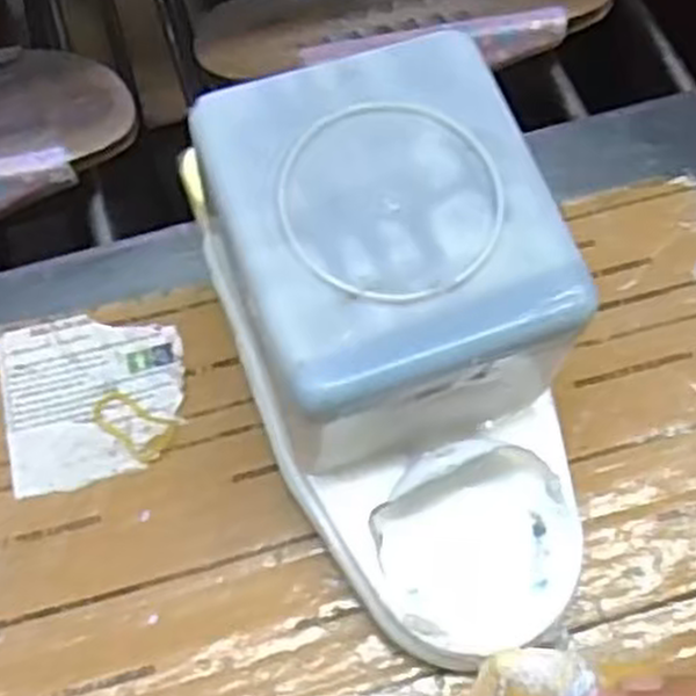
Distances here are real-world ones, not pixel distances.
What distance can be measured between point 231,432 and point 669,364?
0.180 m

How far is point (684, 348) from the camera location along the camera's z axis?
1.244 feet

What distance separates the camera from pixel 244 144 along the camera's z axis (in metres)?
0.280

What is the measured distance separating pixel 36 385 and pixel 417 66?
0.653ft

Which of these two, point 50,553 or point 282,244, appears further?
point 50,553

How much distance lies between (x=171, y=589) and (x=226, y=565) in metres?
0.022

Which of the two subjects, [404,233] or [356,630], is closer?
[404,233]

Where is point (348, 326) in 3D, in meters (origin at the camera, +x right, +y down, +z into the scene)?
(0.000, -0.006, 0.261)

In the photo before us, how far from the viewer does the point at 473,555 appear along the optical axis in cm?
31.5

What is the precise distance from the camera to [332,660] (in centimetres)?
32.8

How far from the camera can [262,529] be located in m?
0.350

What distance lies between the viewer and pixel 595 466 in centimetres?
35.8

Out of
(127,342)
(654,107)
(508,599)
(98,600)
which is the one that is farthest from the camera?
(654,107)

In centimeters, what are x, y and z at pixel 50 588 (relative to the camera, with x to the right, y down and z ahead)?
(-10.8, 8.8, 34.4)

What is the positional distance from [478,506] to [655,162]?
7.89 inches

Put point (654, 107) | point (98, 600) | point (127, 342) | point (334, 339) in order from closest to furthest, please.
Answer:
1. point (334, 339)
2. point (98, 600)
3. point (127, 342)
4. point (654, 107)

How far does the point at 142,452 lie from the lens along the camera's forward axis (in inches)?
14.43

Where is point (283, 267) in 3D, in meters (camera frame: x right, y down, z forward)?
(-0.018, -0.023, 0.266)

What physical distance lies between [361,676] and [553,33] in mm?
329

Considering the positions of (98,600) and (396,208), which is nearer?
(396,208)

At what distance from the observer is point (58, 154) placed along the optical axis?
17.38 inches

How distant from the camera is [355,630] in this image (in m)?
0.331

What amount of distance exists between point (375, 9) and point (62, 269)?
20.9 centimetres
